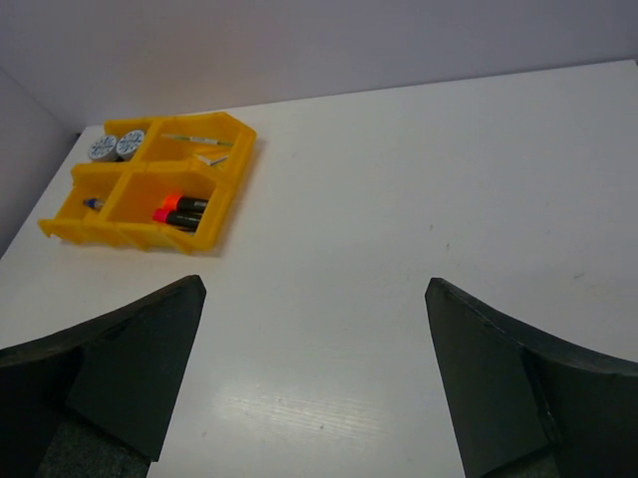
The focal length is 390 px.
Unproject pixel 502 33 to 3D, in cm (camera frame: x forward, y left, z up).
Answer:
(57.9, -26.2, 30.4)

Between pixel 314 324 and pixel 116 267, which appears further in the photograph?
pixel 116 267

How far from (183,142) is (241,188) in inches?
6.65

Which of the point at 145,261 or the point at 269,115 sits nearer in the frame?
the point at 145,261

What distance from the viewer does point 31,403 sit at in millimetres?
65

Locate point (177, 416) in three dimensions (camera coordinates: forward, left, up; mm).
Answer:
(484, 187, -226)

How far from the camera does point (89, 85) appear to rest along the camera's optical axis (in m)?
0.807

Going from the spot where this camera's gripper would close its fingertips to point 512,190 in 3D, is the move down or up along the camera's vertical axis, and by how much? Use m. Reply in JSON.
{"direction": "up", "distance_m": 0.080}

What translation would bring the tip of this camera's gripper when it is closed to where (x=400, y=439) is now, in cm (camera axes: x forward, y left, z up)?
(25.6, -8.1, -19.3)

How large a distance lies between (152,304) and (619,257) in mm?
502

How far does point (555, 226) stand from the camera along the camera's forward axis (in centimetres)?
47.7

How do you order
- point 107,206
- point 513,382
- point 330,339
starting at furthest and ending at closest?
point 107,206
point 330,339
point 513,382

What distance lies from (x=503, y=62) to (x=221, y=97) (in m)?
0.518

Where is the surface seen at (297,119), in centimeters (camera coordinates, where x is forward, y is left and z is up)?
(71.7, 5.5, 21.3)

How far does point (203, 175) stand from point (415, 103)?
0.367 metres

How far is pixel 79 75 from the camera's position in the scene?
790mm

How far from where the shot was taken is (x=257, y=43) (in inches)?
26.03

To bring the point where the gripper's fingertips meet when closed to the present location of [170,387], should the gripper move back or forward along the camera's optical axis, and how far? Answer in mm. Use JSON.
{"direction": "back", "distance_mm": 27}

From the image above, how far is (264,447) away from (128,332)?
0.404 m

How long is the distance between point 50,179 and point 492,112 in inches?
37.12

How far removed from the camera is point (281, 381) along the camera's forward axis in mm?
472

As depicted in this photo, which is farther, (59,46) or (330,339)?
(59,46)

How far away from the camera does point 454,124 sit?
60.7cm

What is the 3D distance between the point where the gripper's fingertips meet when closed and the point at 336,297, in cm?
36.6

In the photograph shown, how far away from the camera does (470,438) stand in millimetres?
104

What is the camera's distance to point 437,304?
0.136m

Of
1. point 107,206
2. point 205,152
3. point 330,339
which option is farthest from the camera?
point 205,152
